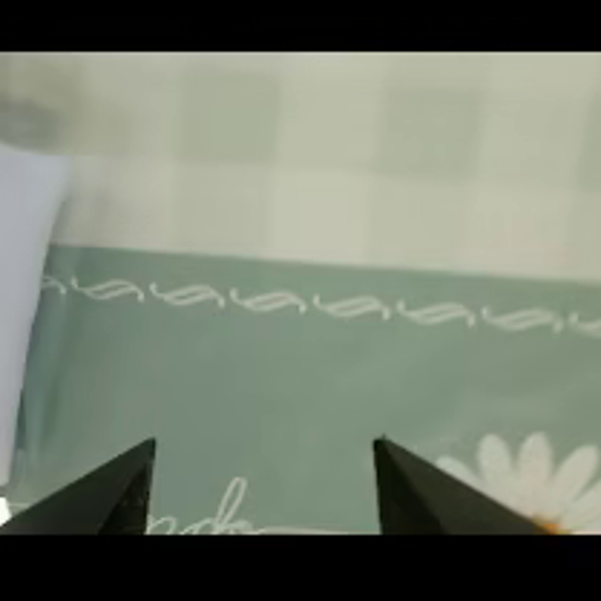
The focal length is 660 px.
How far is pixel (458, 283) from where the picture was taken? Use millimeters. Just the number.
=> 282
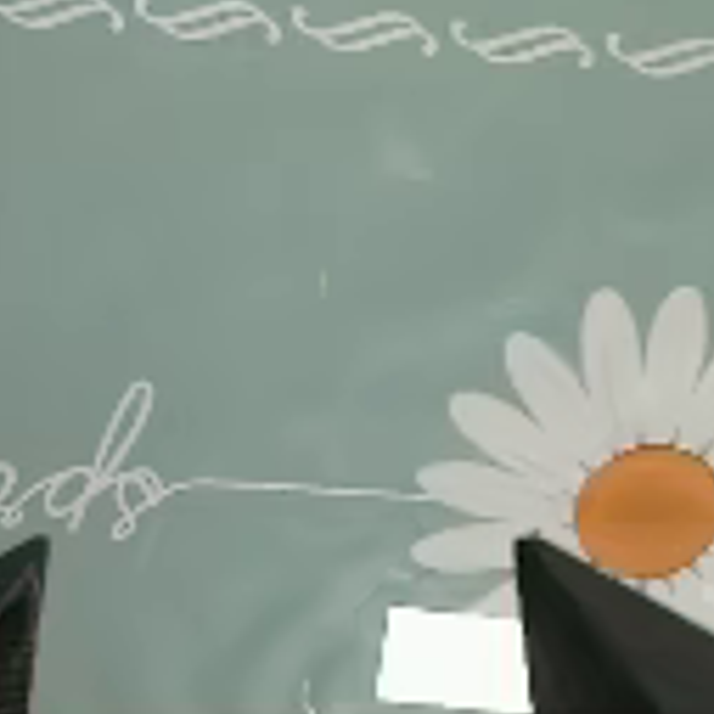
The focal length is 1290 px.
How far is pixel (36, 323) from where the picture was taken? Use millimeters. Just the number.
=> 314
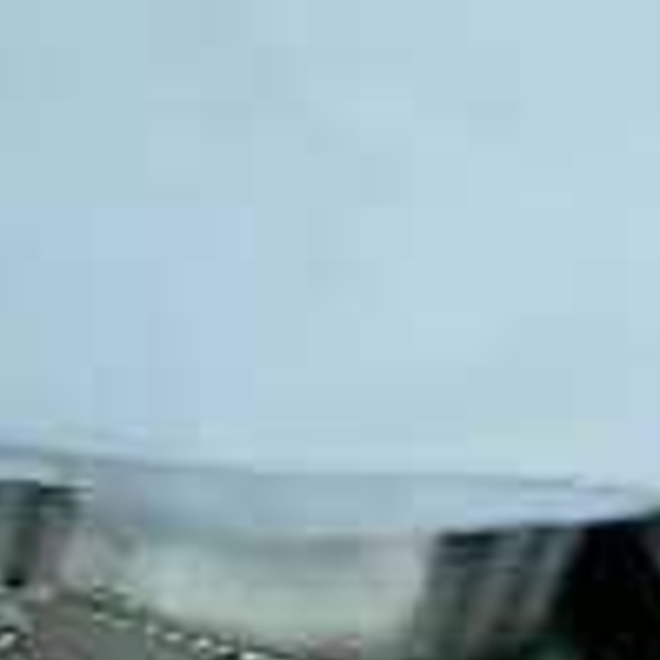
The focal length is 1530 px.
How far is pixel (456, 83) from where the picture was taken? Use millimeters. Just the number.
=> 372
